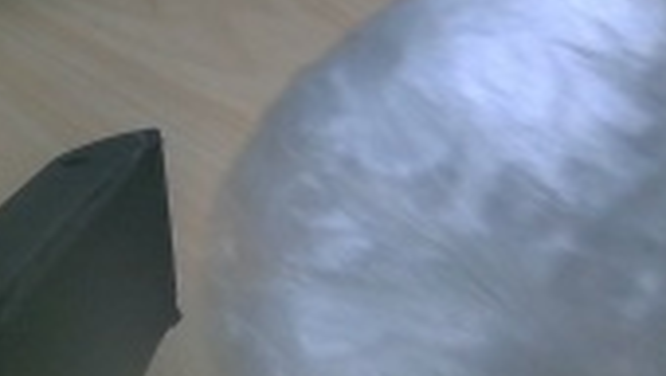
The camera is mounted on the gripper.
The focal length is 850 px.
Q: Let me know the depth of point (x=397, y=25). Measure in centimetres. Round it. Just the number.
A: 15
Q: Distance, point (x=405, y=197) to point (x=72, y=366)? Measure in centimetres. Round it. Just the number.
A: 7
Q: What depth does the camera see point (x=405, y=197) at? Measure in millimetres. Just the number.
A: 137
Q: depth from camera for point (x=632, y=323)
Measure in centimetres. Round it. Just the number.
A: 13
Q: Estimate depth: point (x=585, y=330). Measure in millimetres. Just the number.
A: 133
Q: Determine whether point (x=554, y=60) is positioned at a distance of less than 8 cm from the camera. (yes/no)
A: no
